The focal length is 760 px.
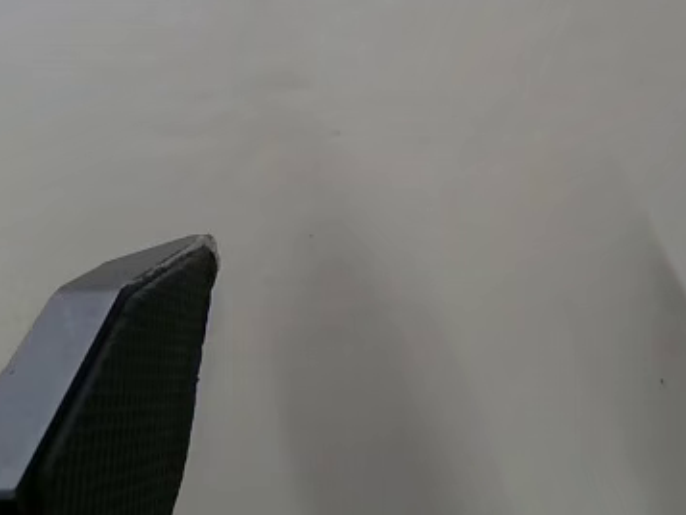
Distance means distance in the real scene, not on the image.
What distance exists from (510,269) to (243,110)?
0.177 feet

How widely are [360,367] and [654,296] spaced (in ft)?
0.149

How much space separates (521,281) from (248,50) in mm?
65

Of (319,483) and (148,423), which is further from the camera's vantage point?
(319,483)

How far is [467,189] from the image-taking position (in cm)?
12.4

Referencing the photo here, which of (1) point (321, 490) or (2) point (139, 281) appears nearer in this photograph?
(2) point (139, 281)

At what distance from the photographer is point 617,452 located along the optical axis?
4.21 inches

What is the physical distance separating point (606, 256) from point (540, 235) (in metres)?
0.011

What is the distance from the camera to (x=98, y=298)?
7.5 centimetres

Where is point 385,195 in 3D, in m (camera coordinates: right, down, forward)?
(0.007, -0.010, 0.125)

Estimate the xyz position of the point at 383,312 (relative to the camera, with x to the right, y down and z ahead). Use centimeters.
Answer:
(0.6, 0.8, 11.8)

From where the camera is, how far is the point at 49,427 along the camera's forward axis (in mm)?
62

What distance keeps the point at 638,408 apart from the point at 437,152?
51 mm

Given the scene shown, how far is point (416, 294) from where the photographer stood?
11.9cm

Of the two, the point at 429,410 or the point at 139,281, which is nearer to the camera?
the point at 139,281

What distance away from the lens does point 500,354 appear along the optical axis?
0.375 ft

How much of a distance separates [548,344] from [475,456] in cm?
2.0

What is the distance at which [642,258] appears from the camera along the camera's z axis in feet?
0.375

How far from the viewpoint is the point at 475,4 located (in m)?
0.138

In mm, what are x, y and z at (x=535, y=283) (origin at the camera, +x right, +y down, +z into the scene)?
(30, 4, 117)

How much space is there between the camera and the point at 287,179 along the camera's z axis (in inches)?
5.03
